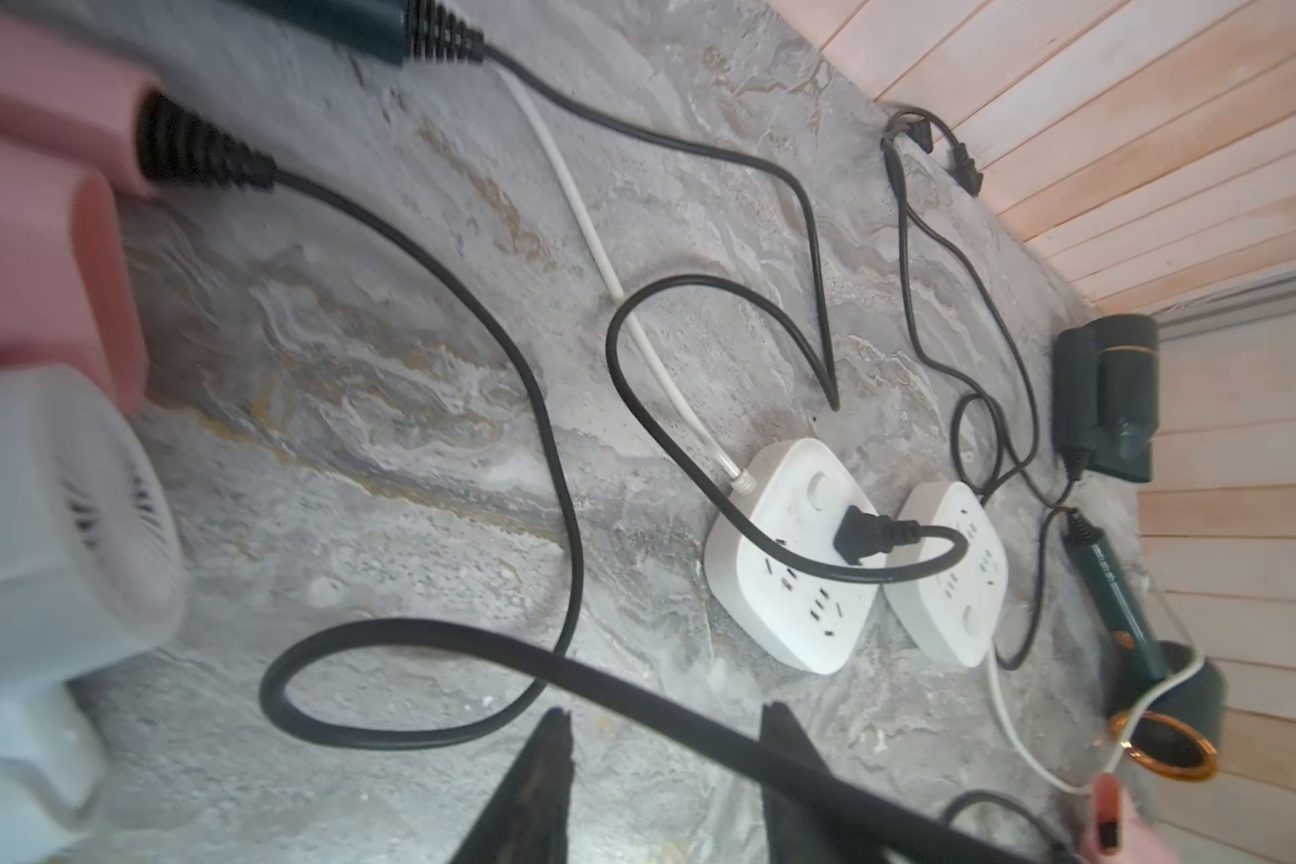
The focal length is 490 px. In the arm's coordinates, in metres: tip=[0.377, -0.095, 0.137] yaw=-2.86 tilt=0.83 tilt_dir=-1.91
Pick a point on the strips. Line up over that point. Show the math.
Strips: at (814, 602)
Going straight down, the gripper lands at: (667, 726)
Error right in the picture ≈ 0.145 m
Error up in the picture ≈ 0.004 m
Picture right, in the arm's axes = (cos(yaw), sin(yaw)) = (cos(-2.86), sin(-2.86)) = (-0.961, -0.278)
Picture up, in the arm's axes = (-sin(yaw), cos(yaw)) = (0.278, -0.961)
Move = error right · picture right + error up · picture up = 0.145 · (-0.961, -0.278) + 0.004 · (0.278, -0.961) = (-0.138, -0.044) m
Target = tip + move = (0.377, -0.095) + (-0.138, -0.044) = (0.239, -0.139) m
Length of the move = √((-0.138)² + (-0.044)²) = 0.145 m
Lined up before the move (within 0.02 m)? 0.145 ≥ 0.02, so no
